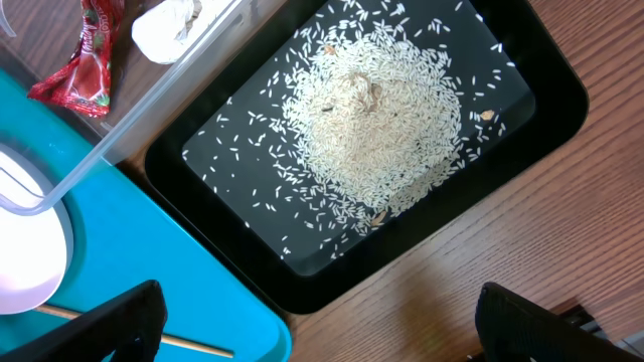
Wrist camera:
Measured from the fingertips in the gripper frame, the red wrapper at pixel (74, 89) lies 19 centimeters to the left, 3 centimeters up and 19 centimeters forward.
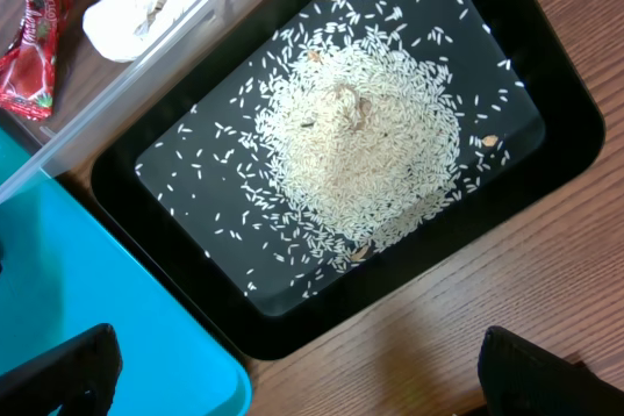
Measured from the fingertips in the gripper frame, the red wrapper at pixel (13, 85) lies 19 centimeters to the left, 4 centimeters up and 19 centimeters forward.
